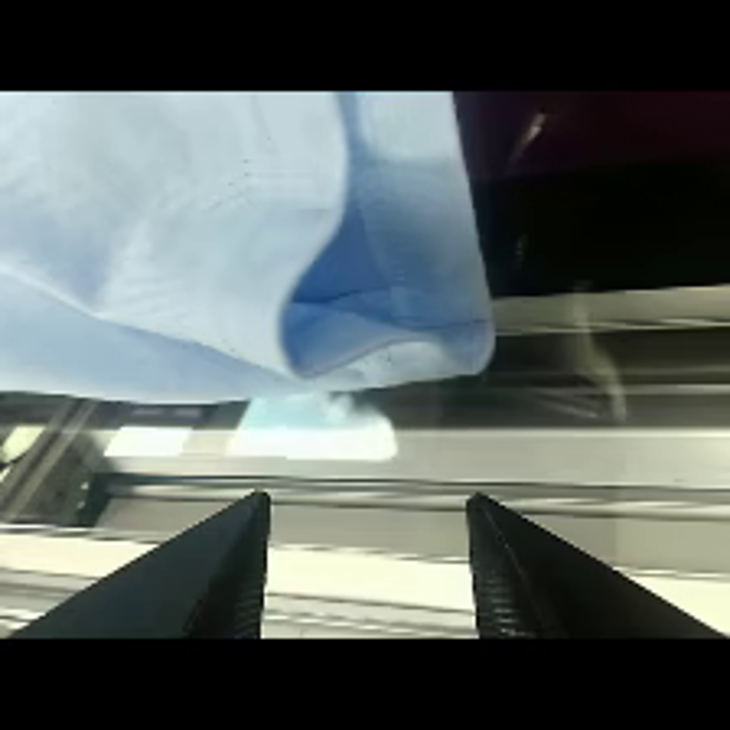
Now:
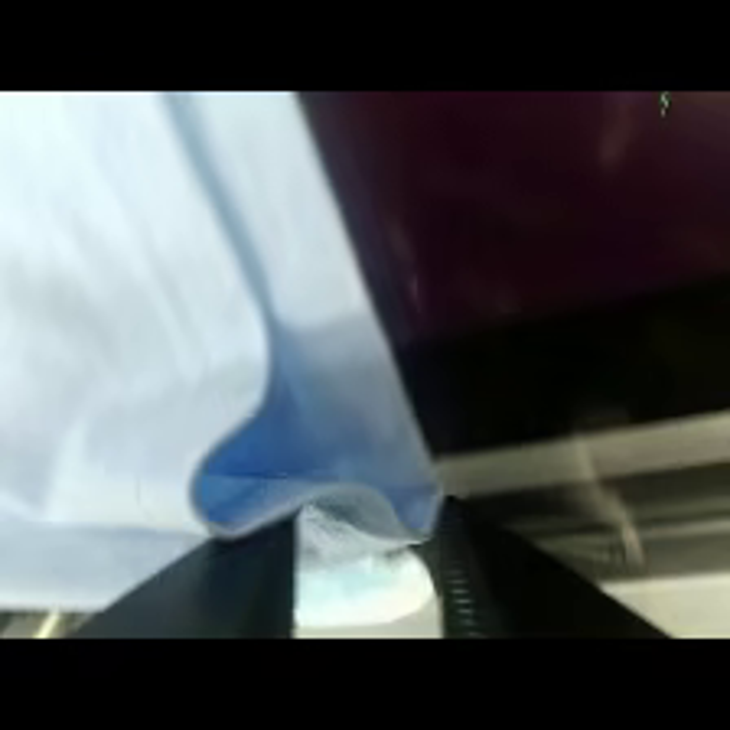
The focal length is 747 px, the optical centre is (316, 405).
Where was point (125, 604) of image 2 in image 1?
on the gripper
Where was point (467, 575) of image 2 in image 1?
on the gripper
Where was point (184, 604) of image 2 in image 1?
on the gripper
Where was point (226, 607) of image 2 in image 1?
on the gripper
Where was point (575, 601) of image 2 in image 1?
on the gripper
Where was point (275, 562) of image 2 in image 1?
on the gripper
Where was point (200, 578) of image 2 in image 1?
on the gripper
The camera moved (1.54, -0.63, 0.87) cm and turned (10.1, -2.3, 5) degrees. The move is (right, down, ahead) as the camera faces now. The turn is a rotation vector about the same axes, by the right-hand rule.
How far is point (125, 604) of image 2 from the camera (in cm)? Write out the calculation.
Match in image 1: it moves with the camera, so can't triangulate
Estimated depth ≈ 10.9 cm
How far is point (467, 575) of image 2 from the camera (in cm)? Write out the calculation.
Match in image 1: it moves with the camera, so can't triangulate
Estimated depth ≈ 14.5 cm
